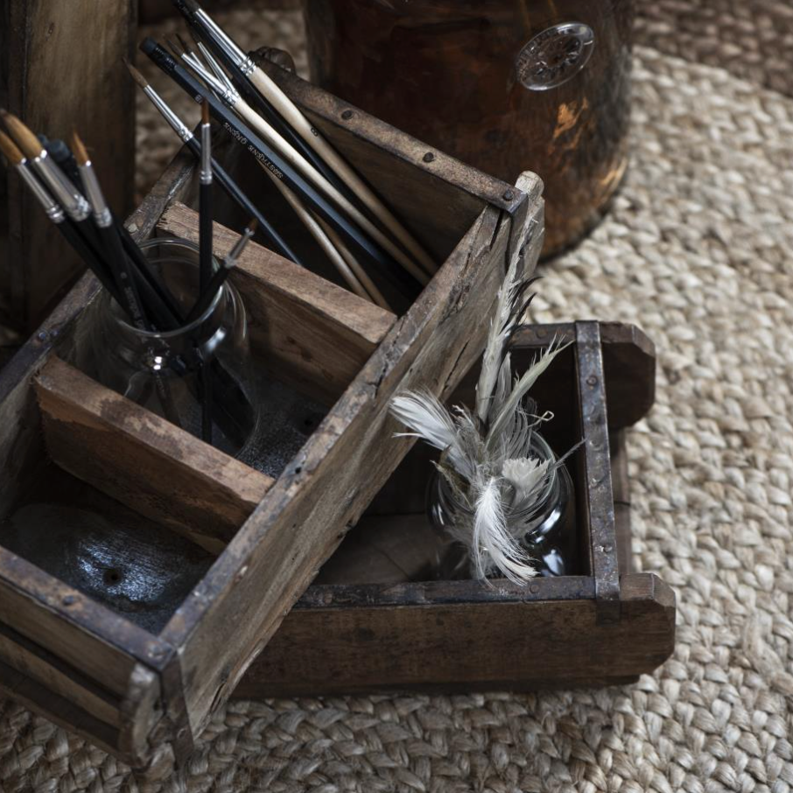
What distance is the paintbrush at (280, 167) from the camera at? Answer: Looks like 104.7 centimeters.
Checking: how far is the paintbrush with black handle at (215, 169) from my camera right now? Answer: 105.0 centimeters.
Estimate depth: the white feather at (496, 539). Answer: 103.2 centimeters.
